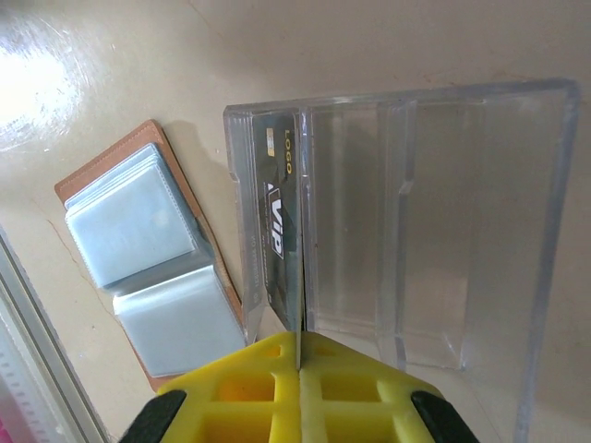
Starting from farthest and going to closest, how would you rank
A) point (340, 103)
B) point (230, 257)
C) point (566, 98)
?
point (230, 257)
point (340, 103)
point (566, 98)

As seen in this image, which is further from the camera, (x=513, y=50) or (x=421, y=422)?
(x=513, y=50)

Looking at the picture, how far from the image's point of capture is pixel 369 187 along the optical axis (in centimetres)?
15.5

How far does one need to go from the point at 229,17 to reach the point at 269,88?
37 millimetres

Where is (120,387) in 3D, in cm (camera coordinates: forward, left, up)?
(28.4, 13.7, -13.1)

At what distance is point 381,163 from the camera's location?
5.92 inches

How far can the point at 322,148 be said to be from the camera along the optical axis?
159 millimetres

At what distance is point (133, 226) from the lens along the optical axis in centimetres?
21.1

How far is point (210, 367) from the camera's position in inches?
2.82

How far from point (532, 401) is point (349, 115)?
143mm

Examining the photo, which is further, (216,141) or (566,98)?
(216,141)

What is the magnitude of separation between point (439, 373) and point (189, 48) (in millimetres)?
196

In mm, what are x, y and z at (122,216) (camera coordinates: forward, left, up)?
(213, 101, 3)

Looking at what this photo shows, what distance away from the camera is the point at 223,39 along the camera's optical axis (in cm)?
16.8

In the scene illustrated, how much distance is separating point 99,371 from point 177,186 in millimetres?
194

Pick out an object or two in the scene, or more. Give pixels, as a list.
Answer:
- transparent plastic box [416,212]
- dark credit card [282,240]

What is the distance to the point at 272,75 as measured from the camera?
0.163 m

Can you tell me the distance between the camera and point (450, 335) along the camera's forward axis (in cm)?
16.0
